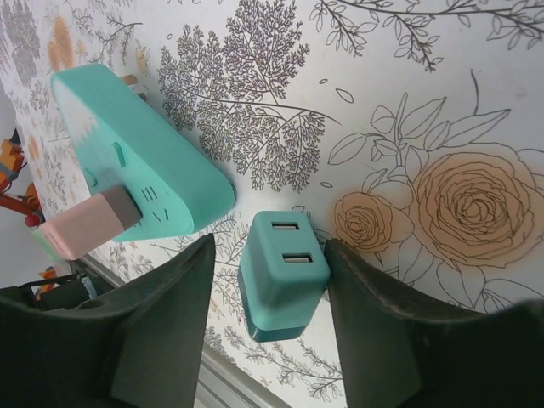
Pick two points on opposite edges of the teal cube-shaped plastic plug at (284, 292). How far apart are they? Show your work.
Physical span ≈ 5.5 cm
Edges: (284, 212), (284, 339)
Span in the image = 339 - 212 = 127 px
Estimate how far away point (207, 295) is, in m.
0.135
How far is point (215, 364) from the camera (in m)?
0.277
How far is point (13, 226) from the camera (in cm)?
66.0
